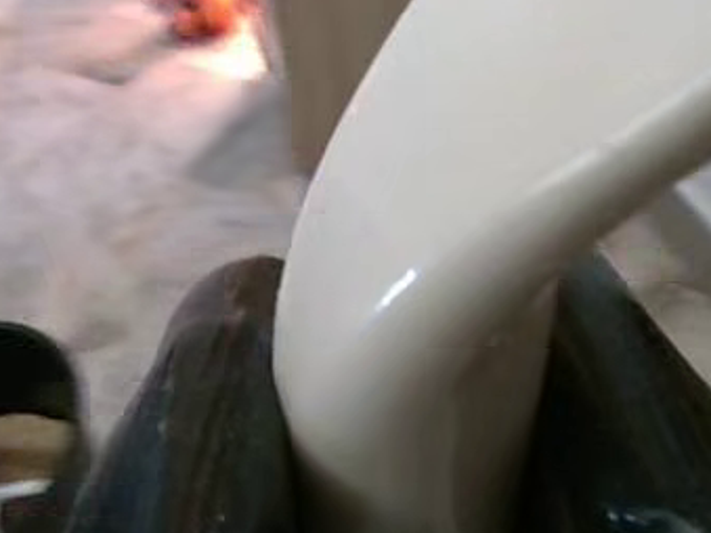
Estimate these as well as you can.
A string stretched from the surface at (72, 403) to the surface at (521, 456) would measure 73.9 cm.
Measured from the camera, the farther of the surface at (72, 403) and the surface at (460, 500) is the surface at (72, 403).
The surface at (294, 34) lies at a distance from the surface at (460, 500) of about 118.7 cm.
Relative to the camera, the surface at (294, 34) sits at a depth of 119.8 cm.
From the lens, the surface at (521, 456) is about 6.4 cm away.
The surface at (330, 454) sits 6.4 cm from the camera.
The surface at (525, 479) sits 6.6 cm from the camera.
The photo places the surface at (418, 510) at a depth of 6.5 cm.
